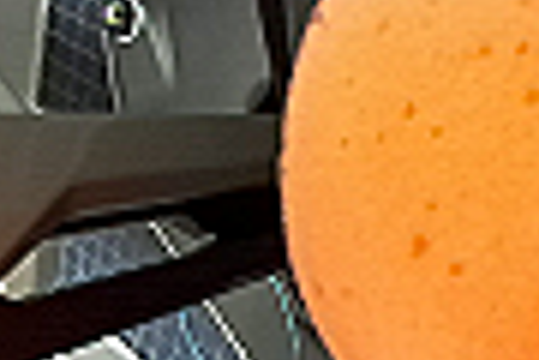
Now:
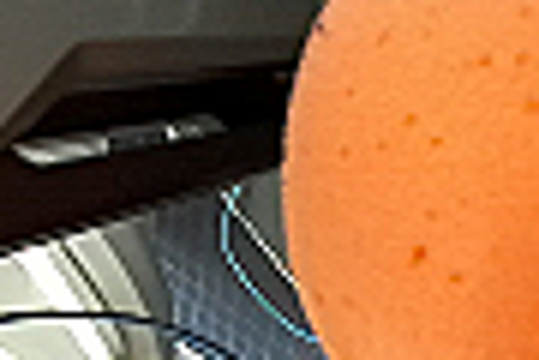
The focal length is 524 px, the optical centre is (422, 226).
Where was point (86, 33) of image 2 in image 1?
[81, 175]
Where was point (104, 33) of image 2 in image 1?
[98, 174]
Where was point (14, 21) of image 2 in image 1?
[17, 170]
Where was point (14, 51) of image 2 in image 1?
[13, 198]
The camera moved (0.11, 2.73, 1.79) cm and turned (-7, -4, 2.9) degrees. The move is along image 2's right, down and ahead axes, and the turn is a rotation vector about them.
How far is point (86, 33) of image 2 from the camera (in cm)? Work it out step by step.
Match in image 1: (81, 175)
Lens distortion: small
With the camera's turn undone = (81, 175) rotated by (7, 4, -2.9) degrees = (122, 129)
Shift in y = 129 - 33 = 96 px
Pixels from centre = 129 - 226 = -97 px
Depth = (focal length * move down - pixels from centre * move ahead) / shift = (524 * 2.73 - (-97) * 1.79) / 96 = (1430.52 - (-173.63)) / 96 = 1604.15 / 96 = 16.7 cm
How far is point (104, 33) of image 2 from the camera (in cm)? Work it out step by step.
Match in image 1: (98, 174)
Lens distortion: small
With the camera's turn undone = (98, 174) rotated by (7, 4, -2.9) degrees = (138, 127)
Shift in y = 127 - 33 = 94 px
Pixels from centre = 127 - 226 = -99 px
Depth = (focal length * move down - pixels from centre * move ahead) / shift = (524 * 2.73 - (-99) * 1.79) / 94 = (1430.52 - (-177.21)) / 94 = 1607.73 / 94 = 17.1 cm
